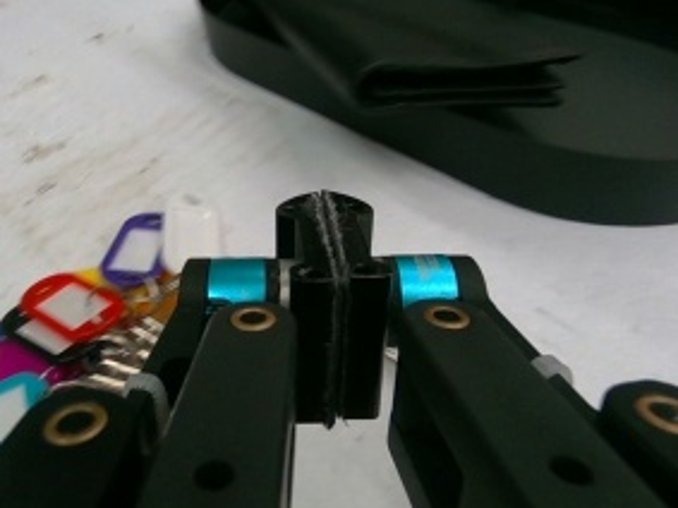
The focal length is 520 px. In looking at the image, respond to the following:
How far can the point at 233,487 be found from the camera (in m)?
0.05

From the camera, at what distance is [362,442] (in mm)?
145

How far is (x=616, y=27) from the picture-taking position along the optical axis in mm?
276

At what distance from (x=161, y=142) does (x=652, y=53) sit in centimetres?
23.2

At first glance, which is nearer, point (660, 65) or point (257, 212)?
point (257, 212)

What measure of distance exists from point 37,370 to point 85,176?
10.8cm

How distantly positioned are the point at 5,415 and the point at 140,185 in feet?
0.37

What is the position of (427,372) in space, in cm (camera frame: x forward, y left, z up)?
(6.9, -1.1, -1.5)

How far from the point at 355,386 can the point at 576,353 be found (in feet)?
0.32

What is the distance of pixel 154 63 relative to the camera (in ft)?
0.95

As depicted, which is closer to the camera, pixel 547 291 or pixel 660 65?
pixel 547 291

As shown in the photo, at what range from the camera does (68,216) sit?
8.28 inches

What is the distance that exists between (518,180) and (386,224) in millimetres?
48

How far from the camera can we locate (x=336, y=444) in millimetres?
144

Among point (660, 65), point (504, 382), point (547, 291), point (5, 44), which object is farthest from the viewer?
point (5, 44)

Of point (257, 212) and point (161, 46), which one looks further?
point (161, 46)

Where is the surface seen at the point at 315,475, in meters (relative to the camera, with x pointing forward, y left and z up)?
(0.139, 0.007, -0.060)

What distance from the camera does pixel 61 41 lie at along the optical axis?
31.9cm

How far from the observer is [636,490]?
0.05 metres

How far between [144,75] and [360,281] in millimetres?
251

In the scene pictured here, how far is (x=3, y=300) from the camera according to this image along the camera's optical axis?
18.2 centimetres

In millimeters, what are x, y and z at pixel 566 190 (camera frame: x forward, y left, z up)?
(185, -76, 21)

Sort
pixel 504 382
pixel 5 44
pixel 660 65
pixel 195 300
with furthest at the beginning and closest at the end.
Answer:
1. pixel 5 44
2. pixel 660 65
3. pixel 195 300
4. pixel 504 382
